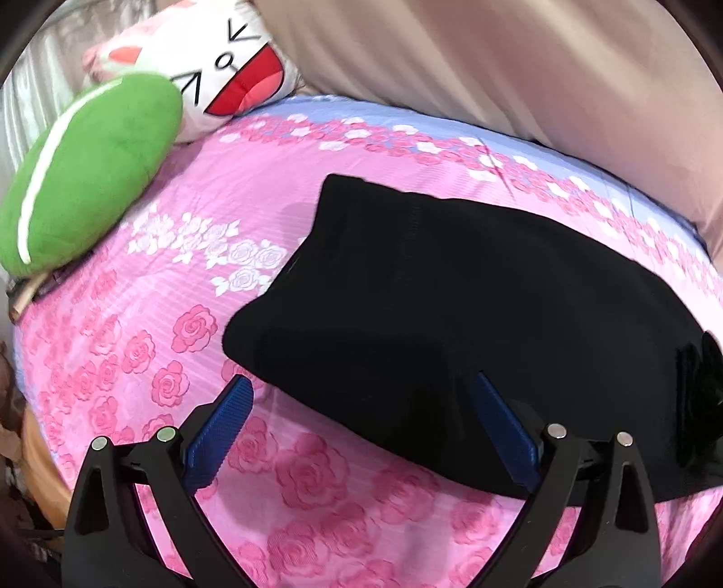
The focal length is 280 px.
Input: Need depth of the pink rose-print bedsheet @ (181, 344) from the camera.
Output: 16.2 cm.
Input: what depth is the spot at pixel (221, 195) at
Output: 27.2 cm.
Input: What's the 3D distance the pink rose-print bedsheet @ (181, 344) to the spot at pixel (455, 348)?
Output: 17.8 cm.
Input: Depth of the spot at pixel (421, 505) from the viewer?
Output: 10.9 cm.
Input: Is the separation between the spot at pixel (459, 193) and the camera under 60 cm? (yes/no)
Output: Yes.
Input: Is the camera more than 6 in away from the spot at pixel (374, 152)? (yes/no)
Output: Yes.
